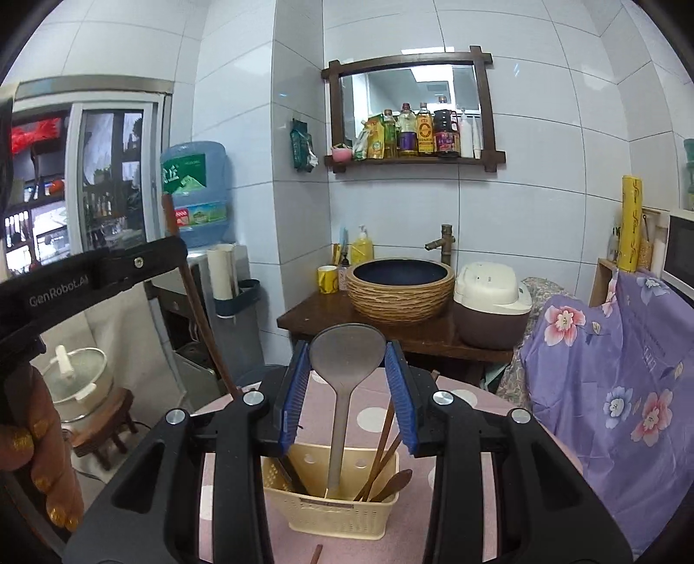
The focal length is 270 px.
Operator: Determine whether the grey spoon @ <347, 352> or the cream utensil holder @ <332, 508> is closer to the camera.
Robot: grey spoon
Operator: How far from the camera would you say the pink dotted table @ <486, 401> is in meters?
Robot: 0.470
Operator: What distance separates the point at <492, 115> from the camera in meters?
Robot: 0.812
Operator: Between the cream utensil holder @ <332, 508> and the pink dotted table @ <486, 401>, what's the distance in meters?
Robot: 0.416
